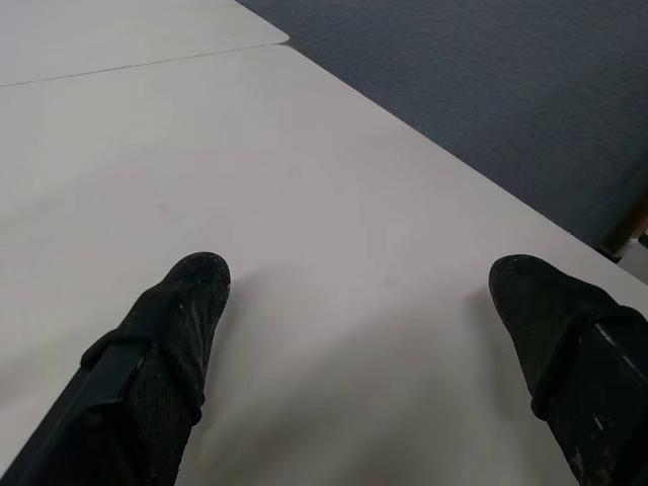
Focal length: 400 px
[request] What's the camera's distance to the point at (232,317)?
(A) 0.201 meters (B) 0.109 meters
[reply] (B) 0.109 meters
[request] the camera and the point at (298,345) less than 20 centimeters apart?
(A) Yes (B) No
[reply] (A) Yes
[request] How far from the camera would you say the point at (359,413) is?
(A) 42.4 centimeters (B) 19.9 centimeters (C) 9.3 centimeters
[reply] (C) 9.3 centimeters
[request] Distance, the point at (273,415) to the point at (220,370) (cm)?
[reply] 1.8 centimeters.
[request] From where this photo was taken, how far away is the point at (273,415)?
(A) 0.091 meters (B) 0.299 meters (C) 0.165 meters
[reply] (A) 0.091 meters
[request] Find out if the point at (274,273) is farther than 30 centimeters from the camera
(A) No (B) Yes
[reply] (A) No
